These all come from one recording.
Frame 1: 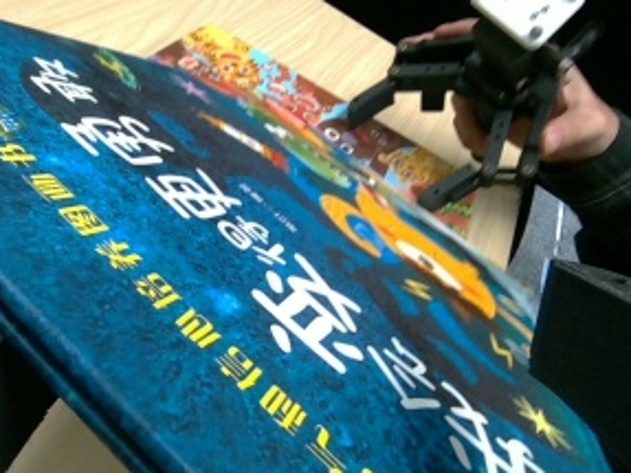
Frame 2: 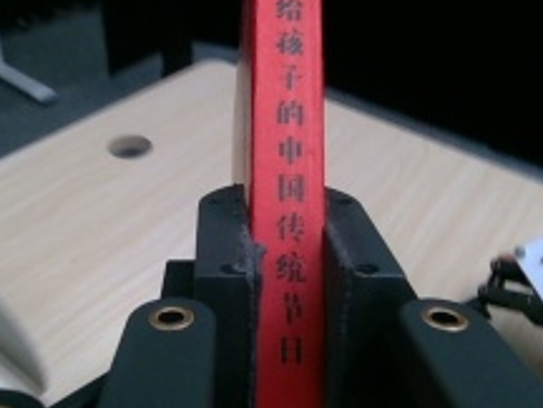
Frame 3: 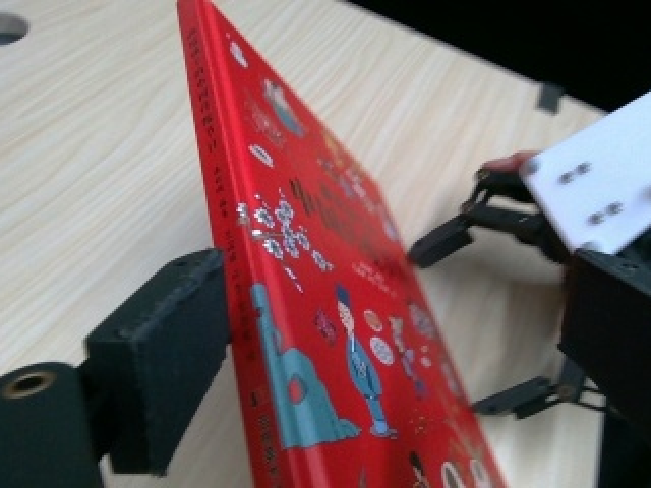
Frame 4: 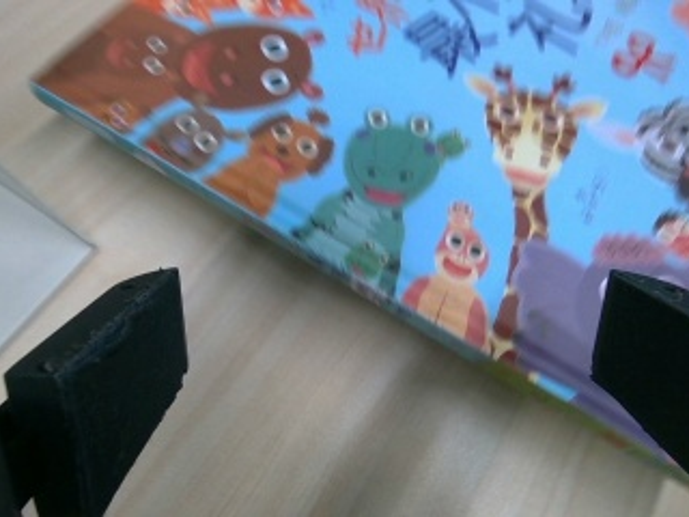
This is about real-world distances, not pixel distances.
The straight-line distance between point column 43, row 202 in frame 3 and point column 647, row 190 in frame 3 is 0.320m.
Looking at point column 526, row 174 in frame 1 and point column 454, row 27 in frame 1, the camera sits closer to point column 526, row 174 in frame 1.
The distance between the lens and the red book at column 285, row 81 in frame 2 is 0.096m.
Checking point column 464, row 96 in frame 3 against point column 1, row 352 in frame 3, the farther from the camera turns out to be point column 464, row 96 in frame 3.
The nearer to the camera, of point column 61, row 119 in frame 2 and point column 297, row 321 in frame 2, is point column 297, row 321 in frame 2.
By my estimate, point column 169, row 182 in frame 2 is 0.565m from the camera.
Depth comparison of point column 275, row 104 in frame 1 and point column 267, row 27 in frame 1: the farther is point column 267, row 27 in frame 1.
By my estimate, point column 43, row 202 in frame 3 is 0.283m from the camera.
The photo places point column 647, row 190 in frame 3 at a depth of 0.157m.
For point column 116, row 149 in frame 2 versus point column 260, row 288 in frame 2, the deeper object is point column 116, row 149 in frame 2.
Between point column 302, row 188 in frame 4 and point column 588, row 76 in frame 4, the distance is 0.115m.
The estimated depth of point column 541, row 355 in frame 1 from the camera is 0.092m.
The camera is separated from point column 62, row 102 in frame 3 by 0.335m.
